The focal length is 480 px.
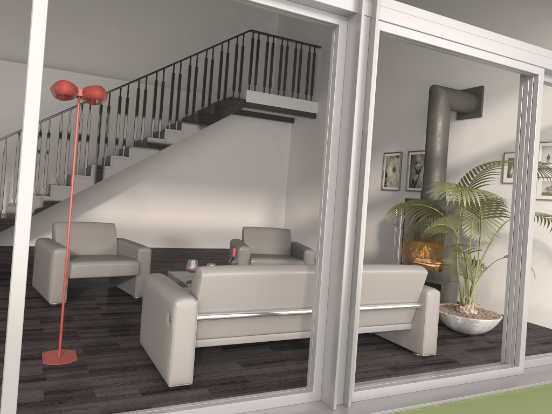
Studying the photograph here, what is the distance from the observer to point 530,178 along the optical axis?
11.2ft

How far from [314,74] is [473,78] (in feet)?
13.0

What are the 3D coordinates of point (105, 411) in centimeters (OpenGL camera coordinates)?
(-87, -115, -245)

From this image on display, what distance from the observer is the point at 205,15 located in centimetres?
1029

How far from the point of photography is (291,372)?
3.17 m

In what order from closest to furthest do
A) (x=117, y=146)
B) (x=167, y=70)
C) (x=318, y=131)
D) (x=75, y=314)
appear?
(x=75, y=314) < (x=117, y=146) < (x=318, y=131) < (x=167, y=70)

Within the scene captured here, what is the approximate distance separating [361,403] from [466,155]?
413cm

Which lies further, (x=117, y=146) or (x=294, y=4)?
(x=117, y=146)

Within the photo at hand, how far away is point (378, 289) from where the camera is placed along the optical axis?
11.3ft

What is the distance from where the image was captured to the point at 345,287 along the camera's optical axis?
2688 mm

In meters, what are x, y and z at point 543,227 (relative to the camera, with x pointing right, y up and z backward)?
(2.82, -0.41, -5.05)

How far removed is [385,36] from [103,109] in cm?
673

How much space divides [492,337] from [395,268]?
5.39 ft

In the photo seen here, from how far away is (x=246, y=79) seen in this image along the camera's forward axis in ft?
35.3

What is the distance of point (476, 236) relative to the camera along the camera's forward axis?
17.9ft

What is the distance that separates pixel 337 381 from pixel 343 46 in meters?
1.88

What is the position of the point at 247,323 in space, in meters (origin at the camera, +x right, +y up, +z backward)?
(-0.18, -0.86, -3.06)

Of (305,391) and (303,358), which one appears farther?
(303,358)

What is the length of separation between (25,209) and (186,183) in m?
7.25

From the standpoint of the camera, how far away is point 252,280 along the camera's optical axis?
117 inches

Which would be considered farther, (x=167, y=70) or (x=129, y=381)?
(x=167, y=70)

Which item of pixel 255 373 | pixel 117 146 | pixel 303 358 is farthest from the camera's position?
pixel 117 146

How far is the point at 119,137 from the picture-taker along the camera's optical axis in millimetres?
8582
